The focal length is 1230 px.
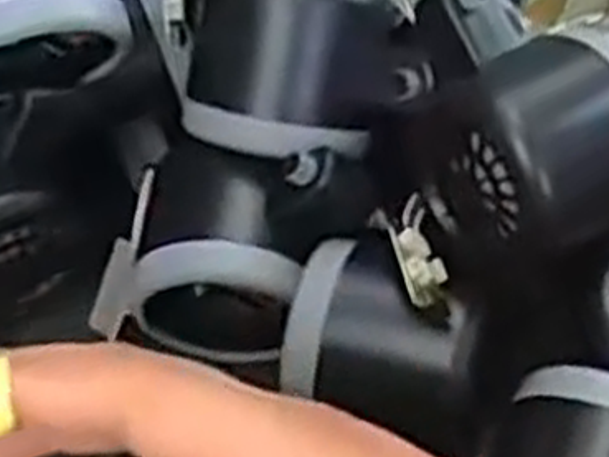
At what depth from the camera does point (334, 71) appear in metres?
0.364

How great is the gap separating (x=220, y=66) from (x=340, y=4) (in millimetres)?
41

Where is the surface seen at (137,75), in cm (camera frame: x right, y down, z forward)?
(-5.3, -4.9, 40.1)

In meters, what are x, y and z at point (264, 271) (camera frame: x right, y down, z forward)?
(-0.011, 0.012, 0.355)

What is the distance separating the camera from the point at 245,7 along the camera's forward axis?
1.212 ft

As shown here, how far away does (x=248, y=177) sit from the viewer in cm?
37.3

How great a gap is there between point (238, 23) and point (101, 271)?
9.2 cm

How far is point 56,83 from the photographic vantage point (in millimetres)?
388

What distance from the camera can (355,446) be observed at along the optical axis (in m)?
0.237

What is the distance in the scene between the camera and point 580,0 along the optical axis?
0.439 m

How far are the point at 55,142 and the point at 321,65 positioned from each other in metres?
0.088

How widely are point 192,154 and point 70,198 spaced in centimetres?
4.3

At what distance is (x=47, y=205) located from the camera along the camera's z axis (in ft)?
1.285

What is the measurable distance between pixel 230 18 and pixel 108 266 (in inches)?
3.55

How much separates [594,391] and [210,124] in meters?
0.139

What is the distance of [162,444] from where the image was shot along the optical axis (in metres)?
0.224

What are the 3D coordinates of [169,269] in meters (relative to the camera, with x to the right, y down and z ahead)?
(-0.039, 0.012, 0.361)

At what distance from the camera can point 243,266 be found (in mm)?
357
